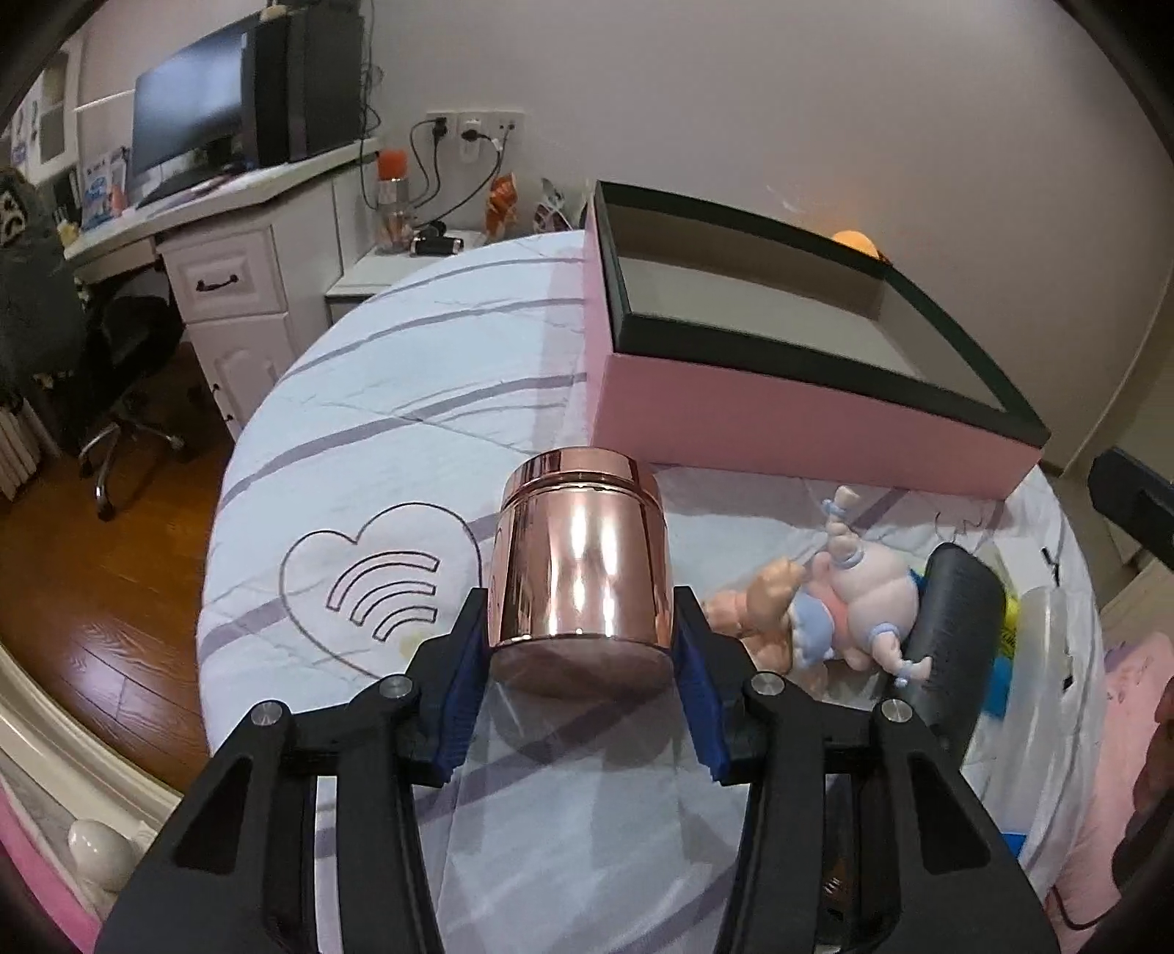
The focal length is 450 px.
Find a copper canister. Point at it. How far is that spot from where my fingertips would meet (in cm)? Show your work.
Where the fingertips would meet: pixel (575, 600), depth: about 13.1 cm
Copper canister: pixel (580, 594), depth: about 8.8 cm
Forward = object depth - fingertip depth = 8.8 - 13.1 = -4.3 cm
Right of the fingertips: about 0.1 cm
Down from the fingertips: about -1.3 cm
Distance = sqrt(forward^2 + right^2 + down^2) = sqrt((-4.3)^2 + 0.1^2 + (-1.3)^2) = 4.5 cm
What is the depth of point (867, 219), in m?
0.941
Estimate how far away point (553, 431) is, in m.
0.176
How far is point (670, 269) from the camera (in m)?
0.309
